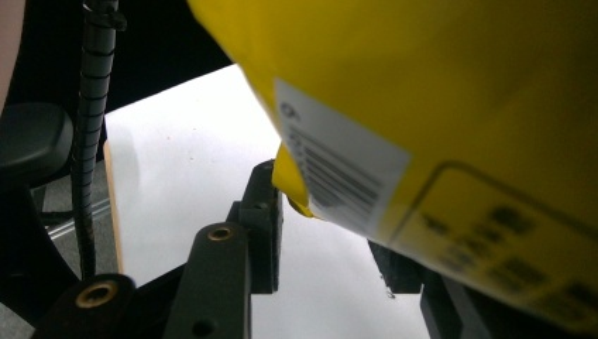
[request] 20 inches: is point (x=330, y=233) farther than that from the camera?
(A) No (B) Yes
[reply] (A)
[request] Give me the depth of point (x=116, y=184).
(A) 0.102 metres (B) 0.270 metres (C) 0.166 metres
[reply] (B)
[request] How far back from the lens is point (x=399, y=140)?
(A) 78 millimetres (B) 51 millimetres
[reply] (B)
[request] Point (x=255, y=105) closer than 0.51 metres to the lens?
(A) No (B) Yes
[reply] (B)
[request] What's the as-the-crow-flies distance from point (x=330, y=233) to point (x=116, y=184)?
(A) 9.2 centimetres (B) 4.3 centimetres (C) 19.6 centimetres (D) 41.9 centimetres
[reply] (C)
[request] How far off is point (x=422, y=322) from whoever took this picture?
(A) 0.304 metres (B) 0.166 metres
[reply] (B)
